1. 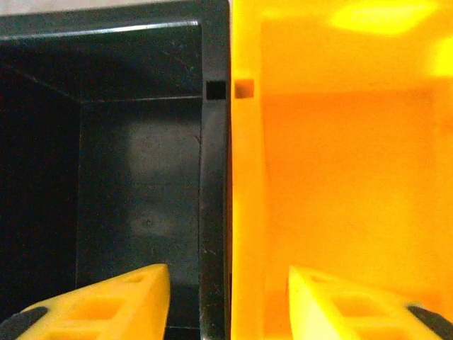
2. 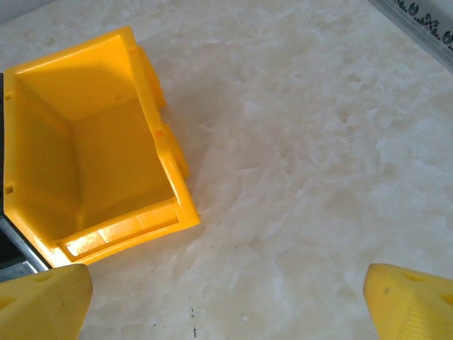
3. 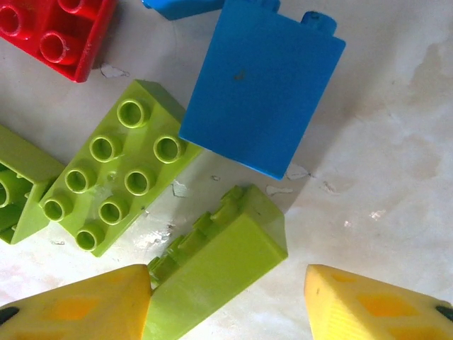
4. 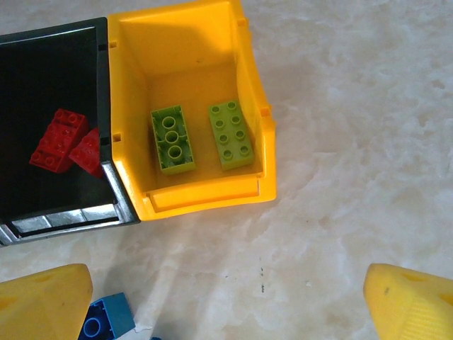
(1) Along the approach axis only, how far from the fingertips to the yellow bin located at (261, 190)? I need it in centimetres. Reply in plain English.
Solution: 13.5 centimetres forward.
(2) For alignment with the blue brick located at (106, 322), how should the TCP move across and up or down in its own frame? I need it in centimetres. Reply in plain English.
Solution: 9.3 centimetres to the left and 12.5 centimetres down to line up with the blue brick located at (106, 322).
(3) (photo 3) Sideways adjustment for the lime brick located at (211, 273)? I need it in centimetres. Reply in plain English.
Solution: It comes to 0.5 centimetres to the left.
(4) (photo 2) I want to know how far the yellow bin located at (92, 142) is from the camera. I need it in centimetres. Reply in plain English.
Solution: Depth: 29.6 centimetres.
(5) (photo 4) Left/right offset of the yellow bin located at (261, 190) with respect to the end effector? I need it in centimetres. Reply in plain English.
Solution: Just about 2.9 centimetres to the right.
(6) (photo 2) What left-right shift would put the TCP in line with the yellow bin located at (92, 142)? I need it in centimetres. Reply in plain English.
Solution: Roughly 14.3 centimetres to the left for the yellow bin located at (92, 142).
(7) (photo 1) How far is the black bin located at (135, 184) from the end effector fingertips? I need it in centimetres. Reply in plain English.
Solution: 10.7 centimetres away.
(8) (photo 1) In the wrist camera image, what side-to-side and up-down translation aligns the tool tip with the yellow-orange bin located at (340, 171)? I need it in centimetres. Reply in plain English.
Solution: Roughly 6.5 centimetres to the right and 0.4 centimetres up.
